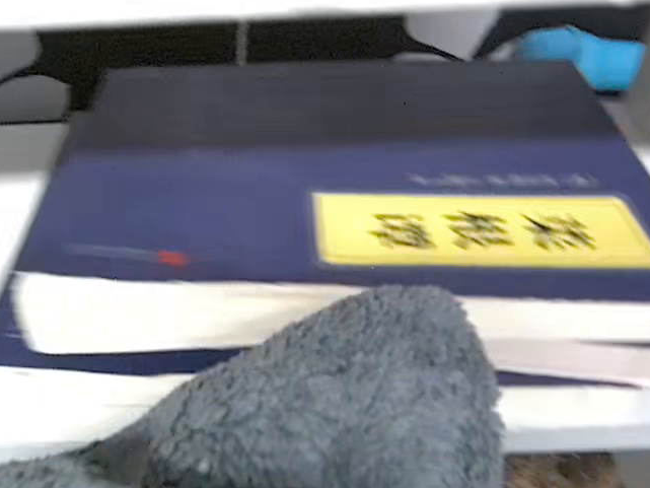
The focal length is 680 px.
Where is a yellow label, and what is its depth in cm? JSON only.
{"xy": [461, 232], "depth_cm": 19.4}
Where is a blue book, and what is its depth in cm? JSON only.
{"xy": [245, 190], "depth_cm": 20.8}
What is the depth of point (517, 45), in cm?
51.5
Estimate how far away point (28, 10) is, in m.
0.107
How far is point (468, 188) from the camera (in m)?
0.209
